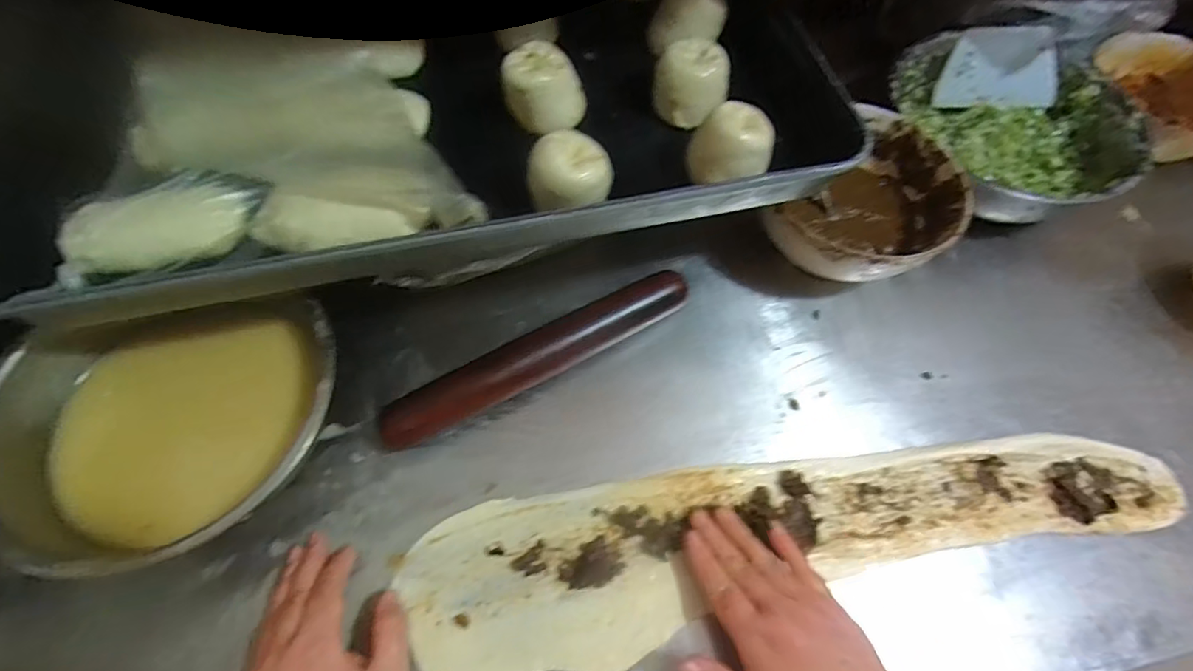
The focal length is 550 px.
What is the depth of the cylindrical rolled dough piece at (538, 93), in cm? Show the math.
Edge pixels: (543, 40), (543, 135)
True size ≈ 7.5 cm
Size in pixels = 135 - 40 = 95 px
Depth = focal length * true size / size in pixels = 550 * 7.5 / 95 = 43.4 cm
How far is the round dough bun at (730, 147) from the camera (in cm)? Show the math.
Edge pixels: (687, 143), (775, 143)
True size ≈ 6.4 cm
Size in pixels = 775 - 687 = 88 px
Depth = focal length * true size / size in pixels = 550 * 6.4 / 88 = 40.0 cm
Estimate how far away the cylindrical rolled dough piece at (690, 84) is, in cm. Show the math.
Edge pixels: (690, 38), (690, 129)
True size ≈ 7.3 cm
Size in pixels = 129 - 38 = 91 px
Depth = focal length * true size / size in pixels = 550 * 7.3 / 91 = 44.1 cm
